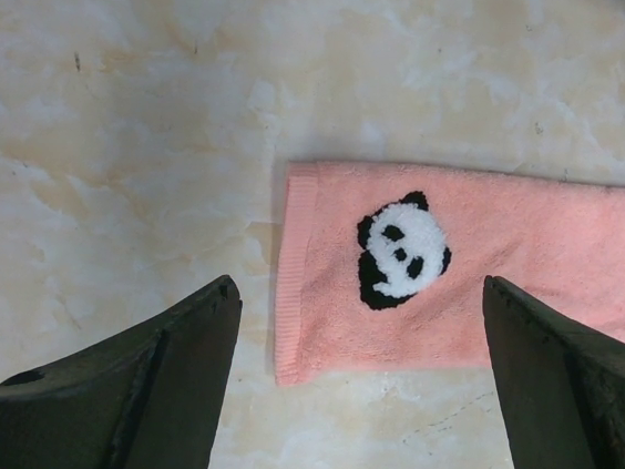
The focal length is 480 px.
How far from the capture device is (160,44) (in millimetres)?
248

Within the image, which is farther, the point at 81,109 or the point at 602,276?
the point at 602,276

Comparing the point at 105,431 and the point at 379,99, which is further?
the point at 379,99

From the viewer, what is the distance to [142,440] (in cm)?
8.8

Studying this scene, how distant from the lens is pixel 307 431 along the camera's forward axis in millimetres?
287

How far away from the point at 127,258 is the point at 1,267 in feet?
0.19

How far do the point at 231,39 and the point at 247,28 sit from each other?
0.035ft

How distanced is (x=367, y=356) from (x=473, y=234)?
0.329 ft

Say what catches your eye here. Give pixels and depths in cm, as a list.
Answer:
- panda (401,250): 28.2 cm

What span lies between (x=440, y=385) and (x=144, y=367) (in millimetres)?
250

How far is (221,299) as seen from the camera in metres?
0.13

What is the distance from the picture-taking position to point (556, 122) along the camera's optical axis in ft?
0.97

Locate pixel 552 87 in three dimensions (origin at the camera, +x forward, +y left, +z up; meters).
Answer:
(0.291, -0.154, 0.095)

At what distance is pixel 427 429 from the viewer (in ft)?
0.99

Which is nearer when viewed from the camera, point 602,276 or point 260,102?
point 260,102

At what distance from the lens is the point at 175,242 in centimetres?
26.1

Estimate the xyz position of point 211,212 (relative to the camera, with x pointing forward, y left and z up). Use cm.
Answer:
(26.2, 5.3, 1.2)

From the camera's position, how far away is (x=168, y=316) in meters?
0.11
